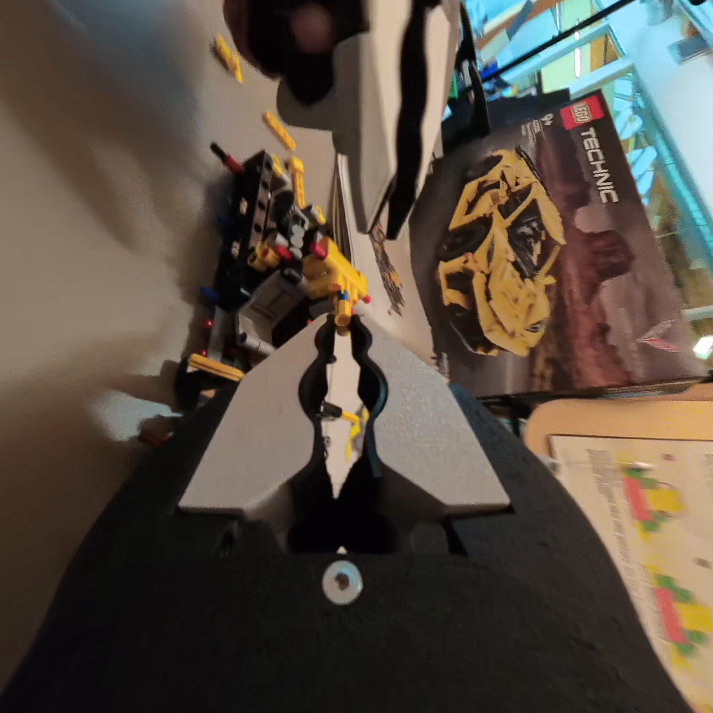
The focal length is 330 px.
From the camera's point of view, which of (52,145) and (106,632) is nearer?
(106,632)

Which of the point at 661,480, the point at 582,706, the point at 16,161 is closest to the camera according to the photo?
the point at 582,706

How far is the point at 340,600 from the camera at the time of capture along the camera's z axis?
51mm

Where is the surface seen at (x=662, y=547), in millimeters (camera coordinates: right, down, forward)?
(264, 166, 297)

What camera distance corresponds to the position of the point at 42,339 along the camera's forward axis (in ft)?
0.370

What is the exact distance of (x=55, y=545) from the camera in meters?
0.107

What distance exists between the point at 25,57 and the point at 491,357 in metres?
0.406

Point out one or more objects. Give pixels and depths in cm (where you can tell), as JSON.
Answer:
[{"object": "small yellow connector", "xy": [341, 311]}, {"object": "model", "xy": [269, 249], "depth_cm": 16.2}]

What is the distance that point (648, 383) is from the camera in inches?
12.53

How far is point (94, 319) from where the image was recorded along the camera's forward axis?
0.128 metres

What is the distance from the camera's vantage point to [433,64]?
0.500 feet

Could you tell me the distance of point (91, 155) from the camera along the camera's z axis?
0.137m

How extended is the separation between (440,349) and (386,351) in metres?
0.326

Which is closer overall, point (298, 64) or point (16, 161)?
point (16, 161)

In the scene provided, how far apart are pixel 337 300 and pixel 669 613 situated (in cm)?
37.2

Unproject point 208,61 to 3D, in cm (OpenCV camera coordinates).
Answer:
(-9.4, -18.7, 20.6)

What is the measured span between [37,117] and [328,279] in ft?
0.419

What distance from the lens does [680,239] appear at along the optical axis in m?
3.658
